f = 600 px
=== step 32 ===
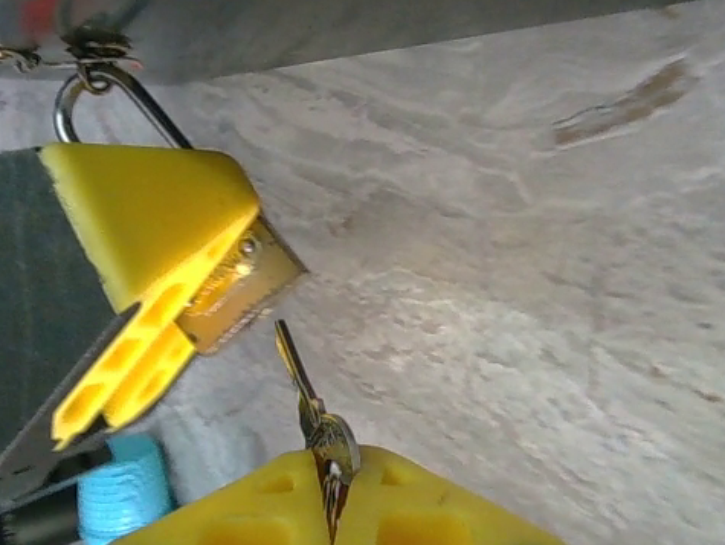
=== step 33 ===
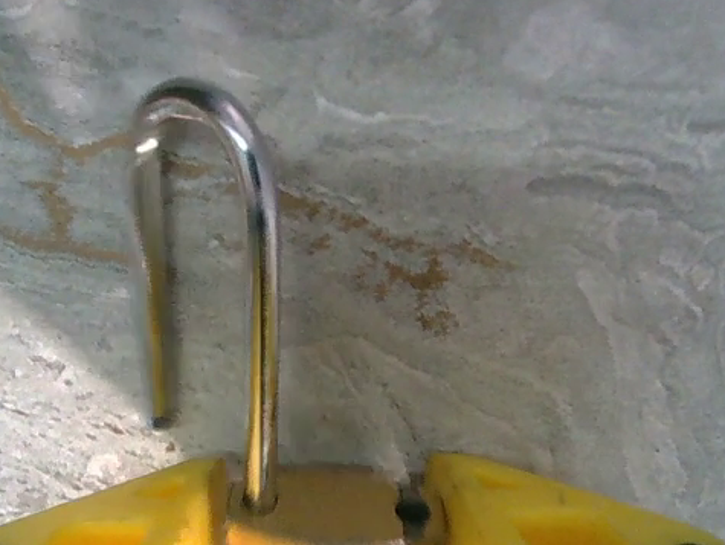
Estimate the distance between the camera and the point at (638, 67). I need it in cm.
6.9 cm
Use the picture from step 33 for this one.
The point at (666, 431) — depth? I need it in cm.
8.9 cm
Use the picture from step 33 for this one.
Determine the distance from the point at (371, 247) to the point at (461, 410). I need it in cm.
2.9 cm
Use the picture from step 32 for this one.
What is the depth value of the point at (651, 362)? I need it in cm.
9.9 cm
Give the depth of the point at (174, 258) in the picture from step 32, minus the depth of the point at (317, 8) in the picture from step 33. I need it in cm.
3.9 cm
